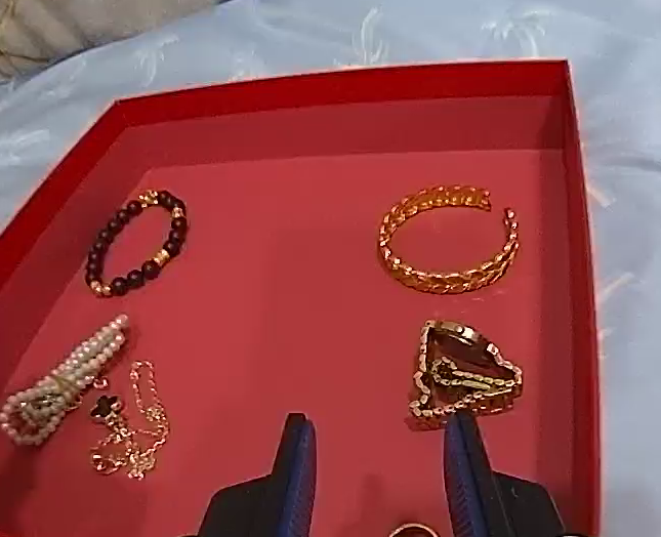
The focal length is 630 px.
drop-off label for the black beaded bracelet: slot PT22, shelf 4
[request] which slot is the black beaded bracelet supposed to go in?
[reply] slot PT22
[request] Of the spot at (235, 526) and the spot at (359, 270), which is a longer way from the camera?
[reply] The spot at (359, 270).
[request] Can you tell how far the pearl clip seen at (60, 382) is from the camera?
[reply] Roughly 23.6 centimeters.
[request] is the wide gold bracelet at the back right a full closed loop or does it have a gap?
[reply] it has a gap in it, like an open cuff.
[request] Estimate the distance from the camera to the black clover seen at (106, 409).
[reply] Roughly 23.4 centimeters.
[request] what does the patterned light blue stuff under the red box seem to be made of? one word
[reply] fabric
[request] If I drew a straight line from the pearl clip seen at (60, 382) to the black clover seen at (106, 409), how long would it be?
[reply] Roughly 2.2 centimeters.
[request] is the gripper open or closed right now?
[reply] it's open
